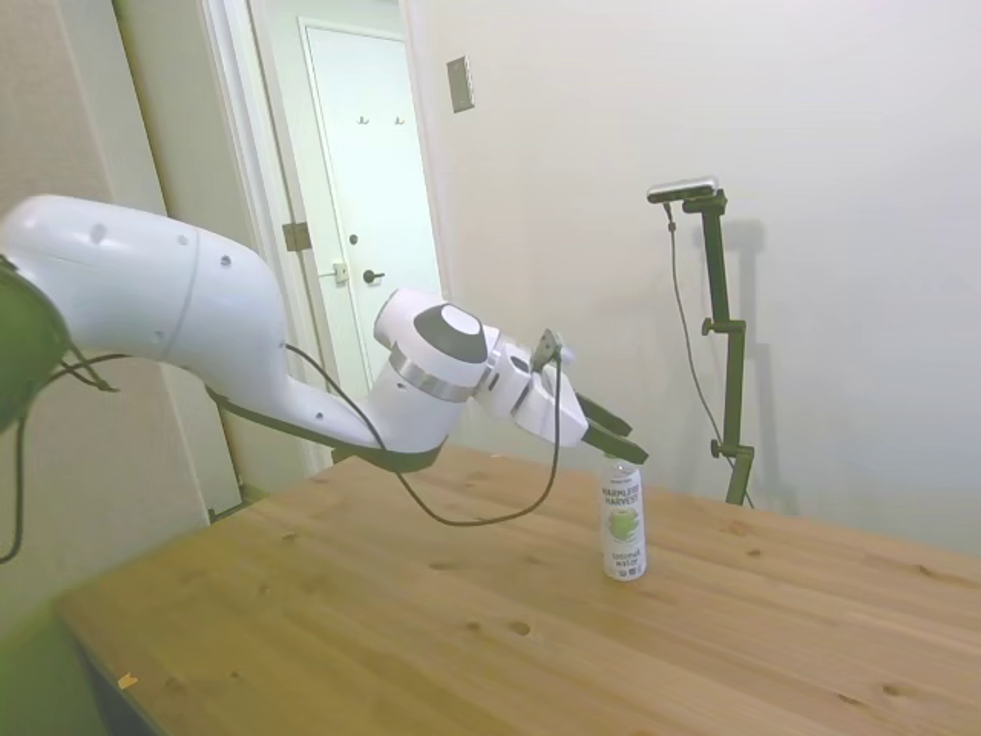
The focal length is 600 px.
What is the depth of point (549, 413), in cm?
64.5
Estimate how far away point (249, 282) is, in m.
0.470
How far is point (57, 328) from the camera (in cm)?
38.4
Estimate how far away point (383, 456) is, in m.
0.623
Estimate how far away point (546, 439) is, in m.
0.653
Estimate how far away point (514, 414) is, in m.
0.660
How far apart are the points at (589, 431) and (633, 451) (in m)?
0.064
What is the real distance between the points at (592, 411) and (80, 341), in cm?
56.0
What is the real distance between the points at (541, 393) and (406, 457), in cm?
15.8
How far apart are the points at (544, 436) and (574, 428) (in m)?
0.032
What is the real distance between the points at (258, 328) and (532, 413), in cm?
29.6
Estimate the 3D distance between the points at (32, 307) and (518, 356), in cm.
45.0
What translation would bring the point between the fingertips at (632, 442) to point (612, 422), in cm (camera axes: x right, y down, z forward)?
-1.9, -2.2, 3.0
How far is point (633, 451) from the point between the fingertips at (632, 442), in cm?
4.5
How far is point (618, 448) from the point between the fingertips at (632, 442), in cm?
5.6
